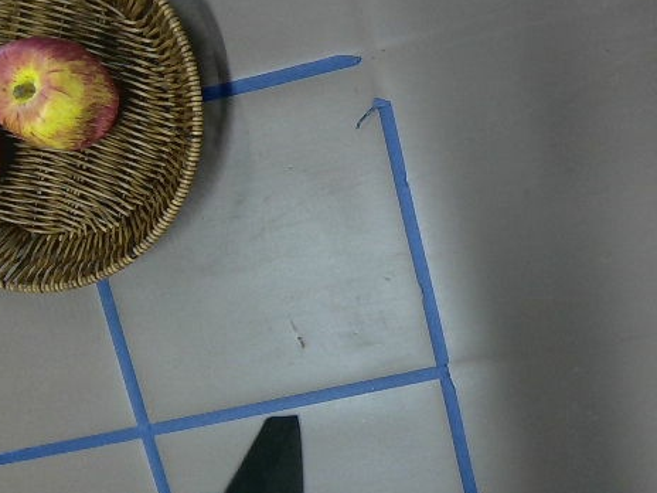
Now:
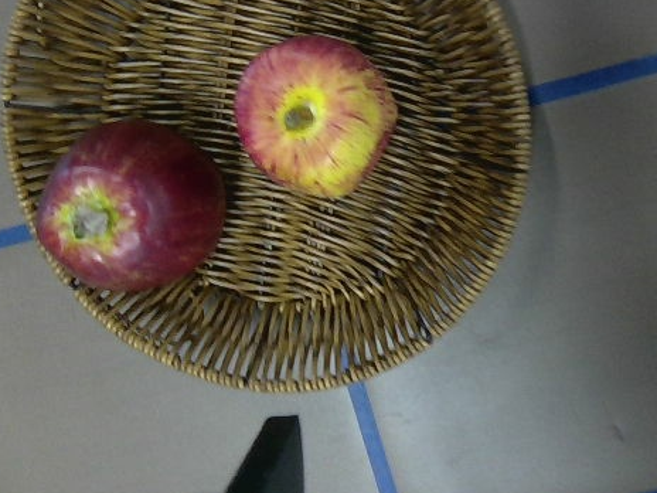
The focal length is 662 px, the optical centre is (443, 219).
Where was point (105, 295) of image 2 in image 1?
out of view
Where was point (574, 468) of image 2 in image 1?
[270, 370]
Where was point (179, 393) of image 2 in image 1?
out of view
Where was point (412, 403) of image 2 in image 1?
[150, 316]
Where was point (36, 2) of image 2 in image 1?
out of view
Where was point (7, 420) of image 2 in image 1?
out of view
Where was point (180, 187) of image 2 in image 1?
out of view
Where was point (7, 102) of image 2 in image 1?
out of view
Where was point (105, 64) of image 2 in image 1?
out of view
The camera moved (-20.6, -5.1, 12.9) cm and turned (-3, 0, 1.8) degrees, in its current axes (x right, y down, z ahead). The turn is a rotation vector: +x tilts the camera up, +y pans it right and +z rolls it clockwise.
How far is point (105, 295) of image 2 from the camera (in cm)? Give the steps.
Match in image 1: out of view, so can't triangulate
Estimated depth ≈ 33.6 cm
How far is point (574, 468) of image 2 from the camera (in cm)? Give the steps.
Match in image 1: (270, 370)
Lens distortion: small
Corrected for the turn = (270, 370) rotated by (3, 0, -1.8) degrees = (276, 339)
Shift in x = 276 − 574 = -298 px
Pixels from centre = 276 − 443 = -167 px
Depth = (focal length × move right − pixels from centre × move ahead) / shift = (662 × (-20.6) − (-167) × 12.9) / (-298) = (-13637.2 − (-2154.3)) / (-298) = -11482.9 / (-298) = 38.5 cm
